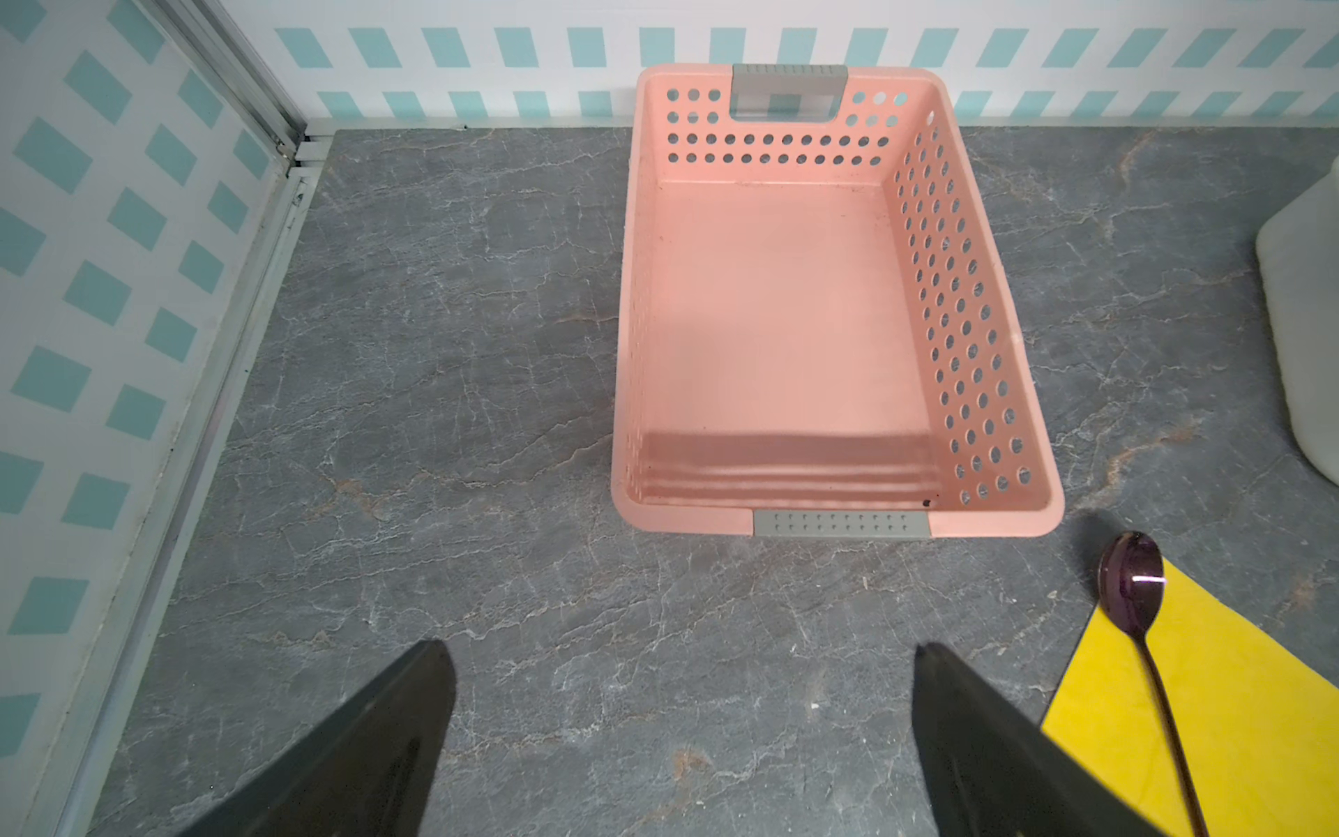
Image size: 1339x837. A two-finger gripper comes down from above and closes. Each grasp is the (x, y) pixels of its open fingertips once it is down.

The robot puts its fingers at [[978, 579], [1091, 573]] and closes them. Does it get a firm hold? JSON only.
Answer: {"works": false, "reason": "finger_hits_object"}

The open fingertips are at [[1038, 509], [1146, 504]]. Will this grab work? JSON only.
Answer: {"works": false, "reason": "misses"}

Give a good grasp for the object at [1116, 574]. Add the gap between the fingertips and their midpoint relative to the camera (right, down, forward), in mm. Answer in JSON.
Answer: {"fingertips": [[1074, 582], [1169, 589]], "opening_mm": 55, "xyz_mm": [261, 101, 276]}

